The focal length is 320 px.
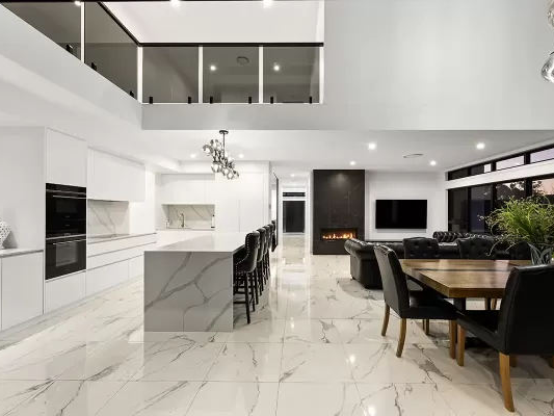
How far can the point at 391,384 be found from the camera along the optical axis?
244cm

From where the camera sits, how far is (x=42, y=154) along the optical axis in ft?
13.2

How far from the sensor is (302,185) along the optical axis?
14962mm

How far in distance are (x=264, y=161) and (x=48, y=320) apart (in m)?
5.31

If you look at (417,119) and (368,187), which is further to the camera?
(368,187)

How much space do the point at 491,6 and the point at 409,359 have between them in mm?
5216

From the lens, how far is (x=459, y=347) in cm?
268

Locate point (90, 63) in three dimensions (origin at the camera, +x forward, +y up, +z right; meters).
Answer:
(4.03, 1.76, -2.26)

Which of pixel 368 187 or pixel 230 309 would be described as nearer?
pixel 230 309

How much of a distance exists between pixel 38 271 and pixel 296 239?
1091 centimetres

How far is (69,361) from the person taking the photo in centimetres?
290

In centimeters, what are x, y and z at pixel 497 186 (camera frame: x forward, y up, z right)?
(718, 49, 504)

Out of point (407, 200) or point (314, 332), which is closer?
point (314, 332)

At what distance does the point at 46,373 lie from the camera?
2.69m

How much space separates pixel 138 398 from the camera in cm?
231

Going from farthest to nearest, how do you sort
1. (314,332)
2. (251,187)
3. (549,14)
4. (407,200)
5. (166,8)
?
(407,200) → (251,187) → (166,8) → (314,332) → (549,14)

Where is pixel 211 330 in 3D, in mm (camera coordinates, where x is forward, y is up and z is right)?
(3510, -1316, -700)

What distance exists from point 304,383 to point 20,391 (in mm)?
2085

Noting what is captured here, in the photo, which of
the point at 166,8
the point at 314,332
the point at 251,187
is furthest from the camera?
the point at 251,187

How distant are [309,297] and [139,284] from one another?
10.1ft

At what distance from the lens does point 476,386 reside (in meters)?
2.39

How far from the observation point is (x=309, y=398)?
7.47 ft

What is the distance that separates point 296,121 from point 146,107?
2295 mm
